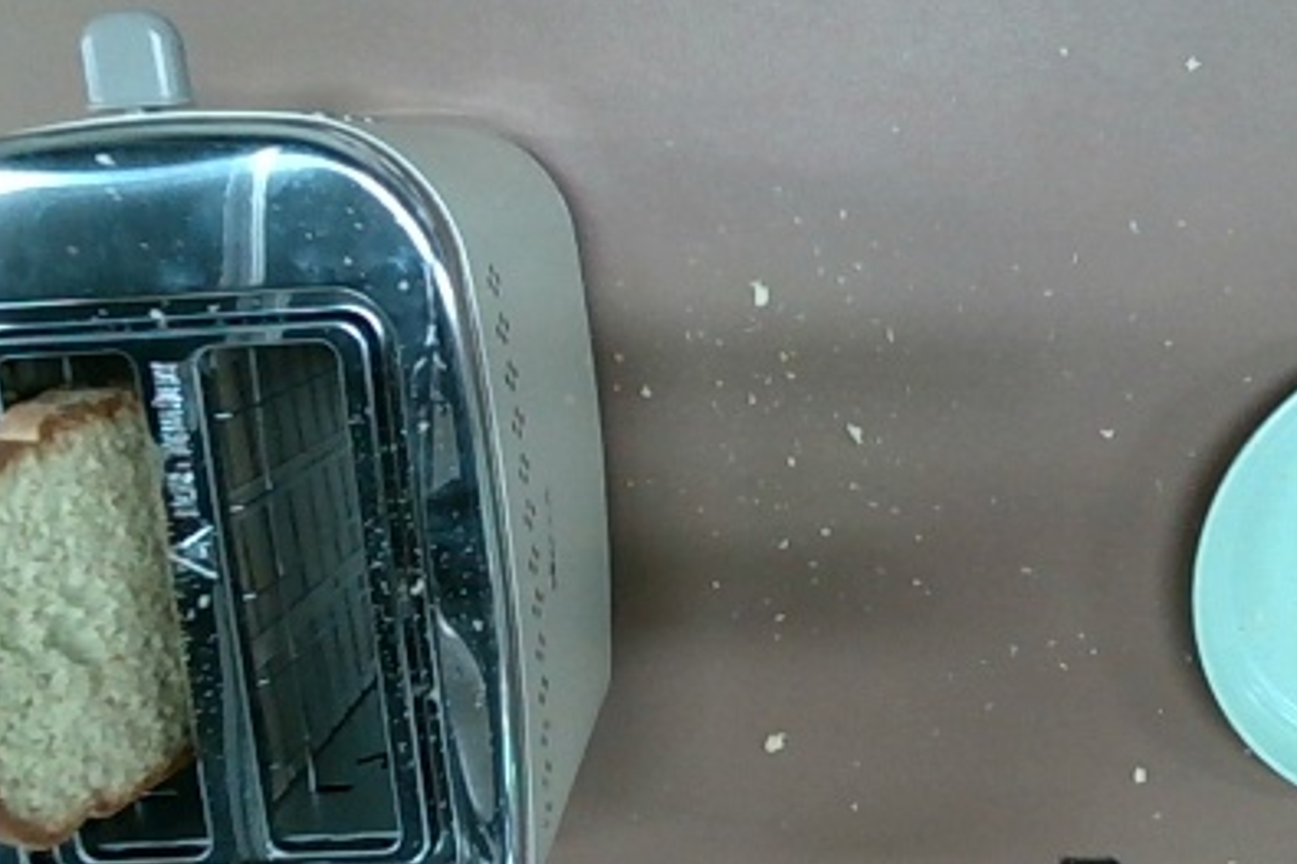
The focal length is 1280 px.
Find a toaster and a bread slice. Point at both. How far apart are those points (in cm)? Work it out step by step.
Toaster: at (336, 307), depth ≈ 30.8 cm
Bread slice: at (27, 612), depth ≈ 30.0 cm
Gap across the image ≈ 10.2 cm
Depth gap = 30.8 - 30.0 = 0.8 cm
Total distance = sqrt(gap across the image^2 + depth gap^2) = sqrt(10.2^2 + 0.8^2) = 10.2 cm
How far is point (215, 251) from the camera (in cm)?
30.5
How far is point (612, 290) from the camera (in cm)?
49.1
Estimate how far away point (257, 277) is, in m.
0.306
